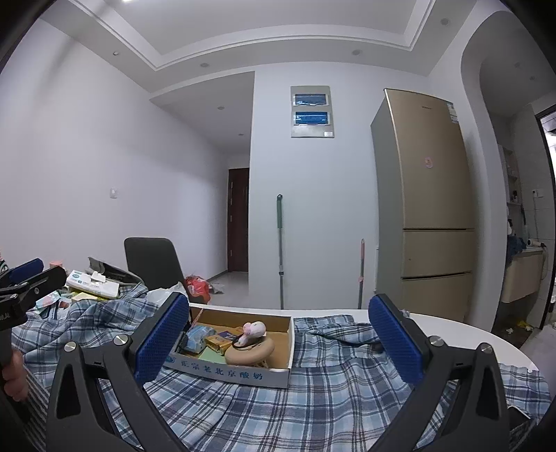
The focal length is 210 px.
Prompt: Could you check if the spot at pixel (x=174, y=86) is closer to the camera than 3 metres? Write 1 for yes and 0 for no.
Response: 1

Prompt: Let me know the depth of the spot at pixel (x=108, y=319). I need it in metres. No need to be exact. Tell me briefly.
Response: I'd say 0.3 metres.

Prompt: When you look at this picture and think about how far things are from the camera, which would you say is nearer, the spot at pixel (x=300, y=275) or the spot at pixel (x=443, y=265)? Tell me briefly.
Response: Should be the spot at pixel (x=443, y=265).

